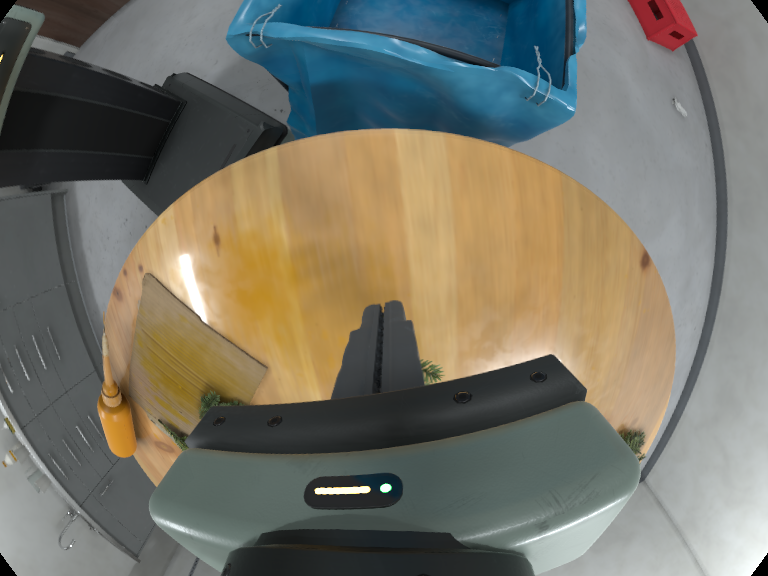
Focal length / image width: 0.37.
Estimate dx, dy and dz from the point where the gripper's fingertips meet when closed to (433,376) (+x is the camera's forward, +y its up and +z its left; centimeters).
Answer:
(0.4, -4.1, -3.3)

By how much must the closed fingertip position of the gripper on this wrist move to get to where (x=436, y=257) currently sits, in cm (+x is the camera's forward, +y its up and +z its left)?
(6.7, 4.8, -4.6)

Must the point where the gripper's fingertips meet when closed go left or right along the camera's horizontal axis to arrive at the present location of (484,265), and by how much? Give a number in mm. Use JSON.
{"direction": "right", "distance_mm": 93}

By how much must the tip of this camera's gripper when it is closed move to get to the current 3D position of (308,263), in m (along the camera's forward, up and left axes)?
(0.070, 0.043, 0.072)

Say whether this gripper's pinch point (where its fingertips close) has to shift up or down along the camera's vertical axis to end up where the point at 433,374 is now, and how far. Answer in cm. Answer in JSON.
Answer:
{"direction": "down", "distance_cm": 4.0}

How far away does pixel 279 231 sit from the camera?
0.247m

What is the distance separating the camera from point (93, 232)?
3.218 ft

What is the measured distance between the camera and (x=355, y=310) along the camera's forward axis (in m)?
0.267

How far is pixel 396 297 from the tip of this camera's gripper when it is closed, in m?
0.079

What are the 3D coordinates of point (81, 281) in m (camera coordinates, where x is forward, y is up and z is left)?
(1.067, 0.043, 1.978)

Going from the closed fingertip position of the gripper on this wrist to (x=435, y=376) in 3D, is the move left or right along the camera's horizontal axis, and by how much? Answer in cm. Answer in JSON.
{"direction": "right", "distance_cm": 3.5}

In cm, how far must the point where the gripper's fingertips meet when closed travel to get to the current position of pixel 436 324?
9.9

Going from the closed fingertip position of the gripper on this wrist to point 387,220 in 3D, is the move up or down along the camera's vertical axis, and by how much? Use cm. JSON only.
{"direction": "up", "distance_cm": 8.0}

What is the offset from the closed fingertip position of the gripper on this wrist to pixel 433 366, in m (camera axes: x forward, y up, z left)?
(0.003, -0.034, -0.033)

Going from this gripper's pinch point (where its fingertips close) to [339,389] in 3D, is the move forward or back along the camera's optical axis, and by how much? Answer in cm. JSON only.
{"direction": "back", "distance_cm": 8.9}

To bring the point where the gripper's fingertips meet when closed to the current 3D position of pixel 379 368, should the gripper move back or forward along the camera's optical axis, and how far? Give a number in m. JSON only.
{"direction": "back", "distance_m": 0.065}

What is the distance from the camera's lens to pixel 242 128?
2.088 feet
